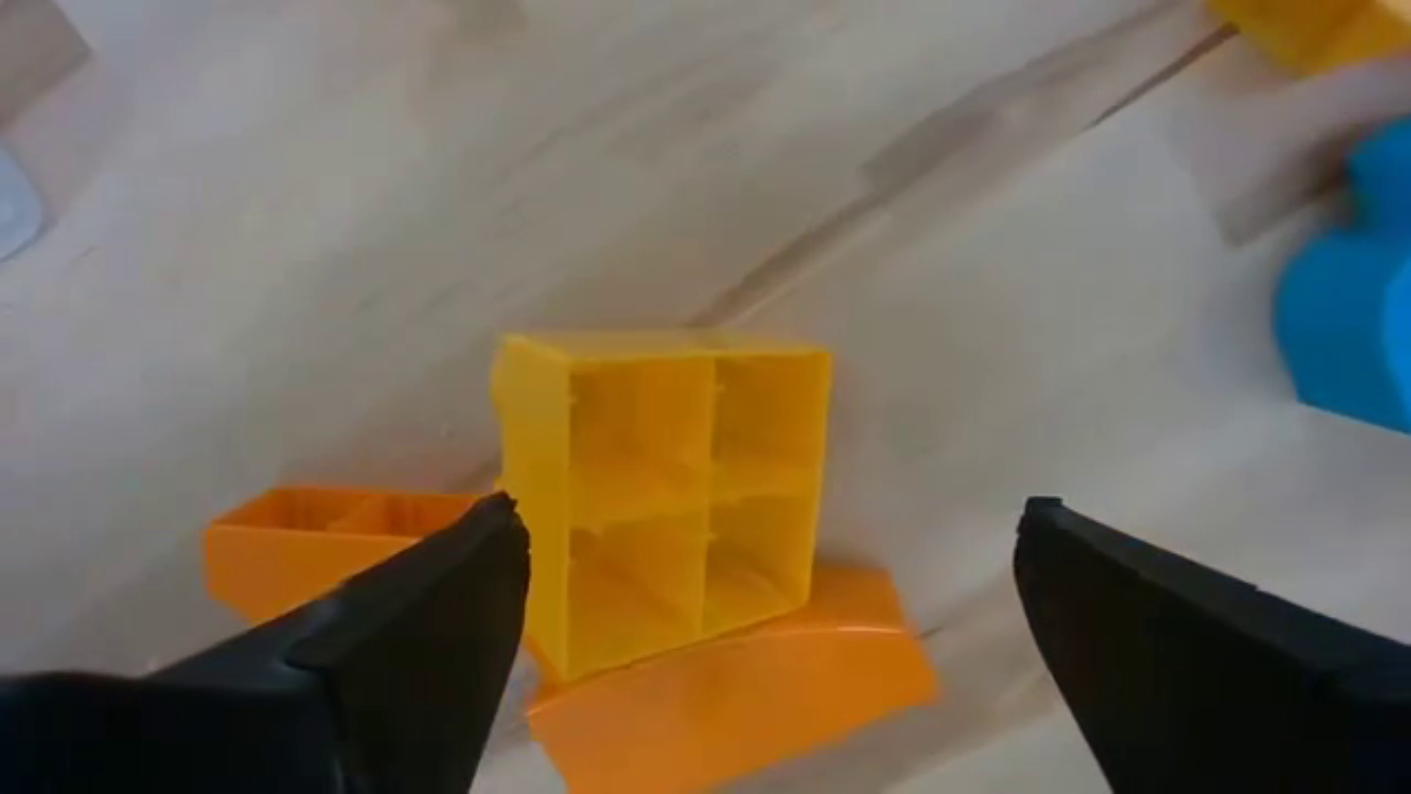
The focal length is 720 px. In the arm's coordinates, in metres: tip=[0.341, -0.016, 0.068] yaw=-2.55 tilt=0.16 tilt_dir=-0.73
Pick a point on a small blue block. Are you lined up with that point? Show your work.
Small blue block: pixel (1345, 287)
Going straight down, the gripper lands at: (767, 446)
Error right in the image ≈ 0.124 m
Error up in the image ≈ 0.034 m
Image right, in the arm's axes = (cos(yaw), sin(yaw)) = (cos(-2.55), sin(-2.55)) = (-0.830, -0.558)
Image up, in the arm's axes = (-sin(yaw), cos(yaw)) = (0.558, -0.830)
Move = error right × image right + error up × image up = 0.124 × (-0.830, -0.558) + 0.034 × (0.558, -0.830) = (-0.084, -0.097) m
Goal = tip + move = (0.341, -0.016) + (-0.084, -0.097) = (0.257, -0.113) m
Length of the move = √((-0.084)² + (-0.097)²) = 0.128 m
Lined up (within 0.02 m)? 0.128 ≥ 0.02, so no
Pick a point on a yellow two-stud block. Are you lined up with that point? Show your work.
Yellow two-stud block: pixel (664, 426)
Going straight down, the gripper lands at: (767, 446)
Error right in the image ≈ -0.022 m
Error up in the image ≈ 0.007 m
Image right, in the arm's axes = (cos(yaw), sin(yaw)) = (cos(-2.55), sin(-2.55)) = (-0.830, -0.558)
Image up, in the arm's axes = (-sin(yaw), cos(yaw)) = (0.558, -0.830)
Move = error right × image right + error up × image up = -0.022 × (-0.830, -0.558) + 0.007 × (0.558, -0.830) = (0.022, 0.006) m
Goal = tip + move = (0.341, -0.016) + (0.022, 0.006) = (0.363, -0.010) m
Length of the move = √(0.022² + 0.006²) = 0.023 m
Lined up (within 0.02 m)? 0.023 ≥ 0.02, so no
